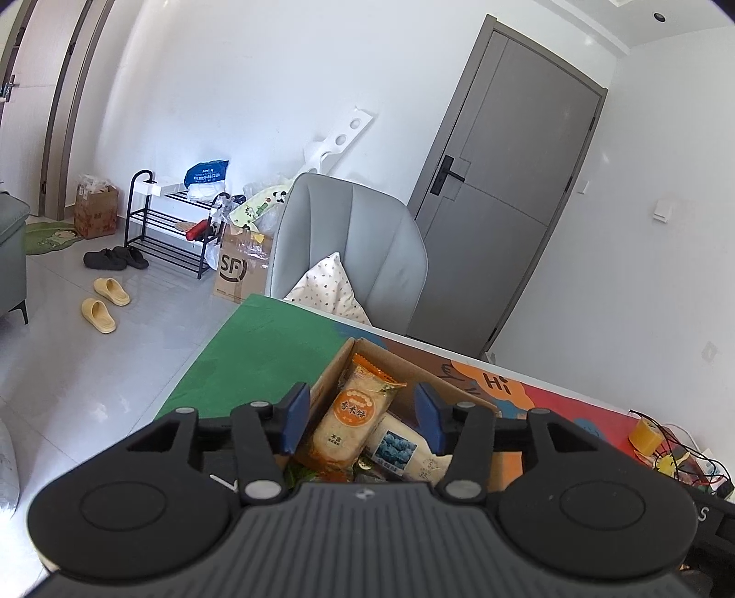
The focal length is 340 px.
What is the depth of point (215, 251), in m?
1.684
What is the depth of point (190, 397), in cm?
27.7
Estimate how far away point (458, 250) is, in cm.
179.9
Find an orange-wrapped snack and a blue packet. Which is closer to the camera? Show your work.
Orange-wrapped snack: pixel (368, 391), depth ≈ 24.7 cm
Blue packet: pixel (205, 171), depth ≈ 155.5 cm
Depths: 24.7 < 155.5
Closer to the camera: orange-wrapped snack
